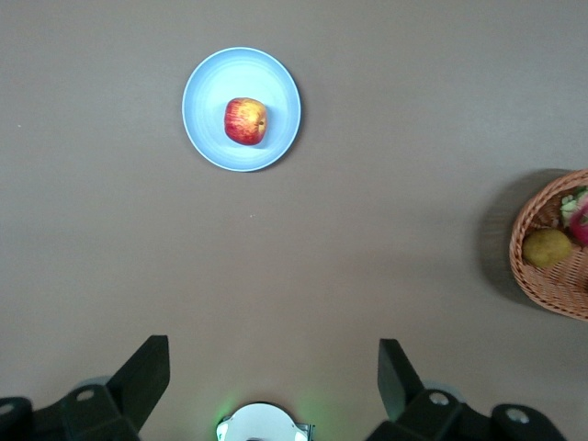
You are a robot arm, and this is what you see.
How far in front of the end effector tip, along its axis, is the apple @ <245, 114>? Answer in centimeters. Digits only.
39.7
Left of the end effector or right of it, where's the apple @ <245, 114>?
left
